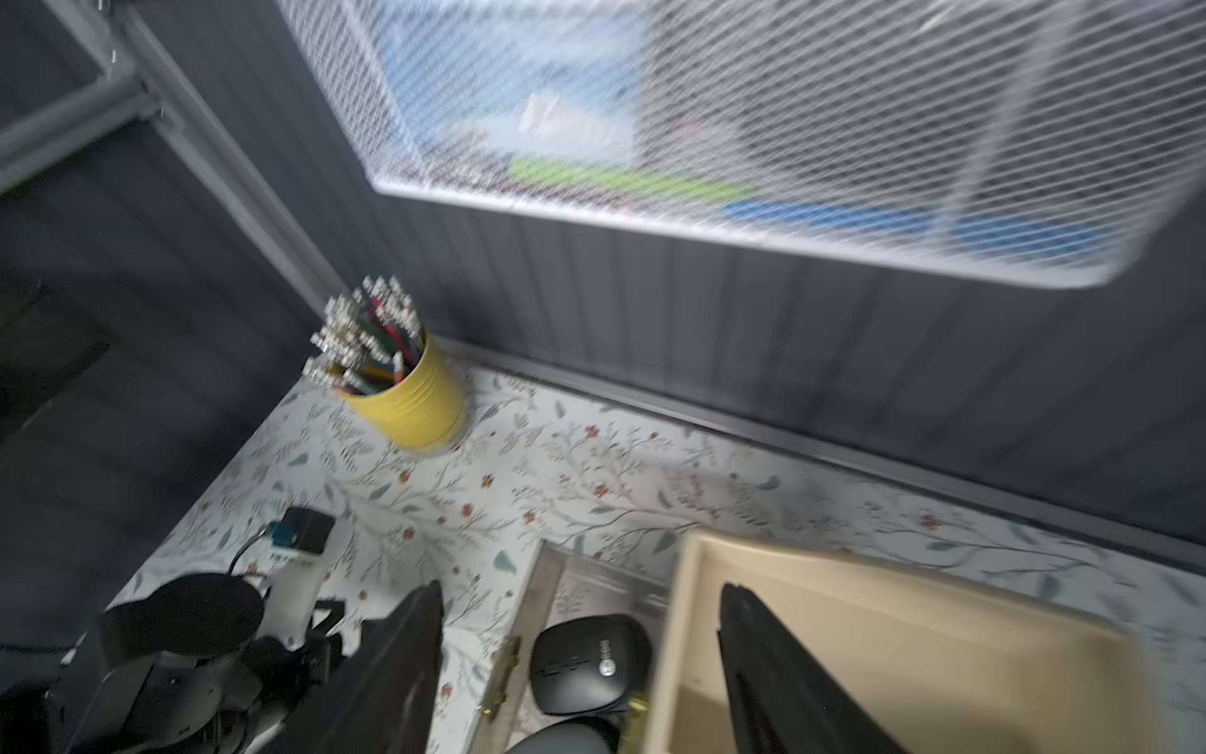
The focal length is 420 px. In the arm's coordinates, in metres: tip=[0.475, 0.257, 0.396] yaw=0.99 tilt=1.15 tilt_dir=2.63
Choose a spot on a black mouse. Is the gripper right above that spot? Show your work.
Black mouse: pixel (586, 662)
Going straight down, the gripper lands at: (647, 709)
Gap right in the picture ≈ -0.038 m
Gap up in the picture ≈ 0.019 m
Picture right, in the arm's axes = (cos(yaw), sin(yaw)) = (cos(0.99), sin(0.99)) = (0.549, 0.836)
Picture up, in the arm's axes = (-sin(yaw), cos(yaw)) = (-0.836, 0.549)
Move = gap right × picture right + gap up × picture up = -0.038 × (0.549, 0.836) + 0.019 × (-0.836, 0.549) = (-0.037, -0.021) m
New position = tip + move = (0.475, 0.257) + (-0.037, -0.021) = (0.438, 0.236) m
Length of the move = √((-0.037)² + (-0.021)²) = 0.043 m
Lined up (within 0.02 m)? 0.043 ≥ 0.02, so no
